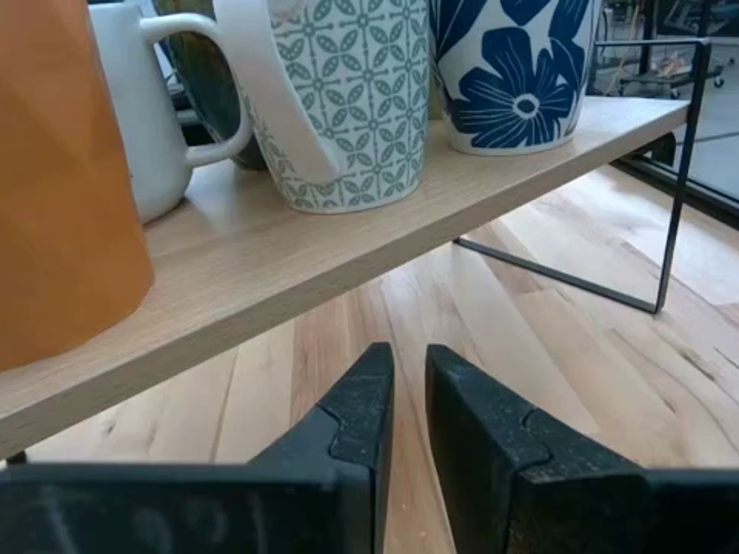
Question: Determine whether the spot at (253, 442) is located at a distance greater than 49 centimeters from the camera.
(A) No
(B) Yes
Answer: (A) No

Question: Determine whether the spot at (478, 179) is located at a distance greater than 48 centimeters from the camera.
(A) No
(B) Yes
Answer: (A) No

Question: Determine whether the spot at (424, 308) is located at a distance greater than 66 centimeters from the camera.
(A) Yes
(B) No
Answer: (B) No

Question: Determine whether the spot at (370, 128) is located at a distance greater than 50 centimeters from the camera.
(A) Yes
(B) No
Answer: (B) No

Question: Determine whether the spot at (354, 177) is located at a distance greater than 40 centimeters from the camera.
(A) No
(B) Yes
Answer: (A) No

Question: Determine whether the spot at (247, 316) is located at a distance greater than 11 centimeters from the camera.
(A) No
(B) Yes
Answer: (B) Yes

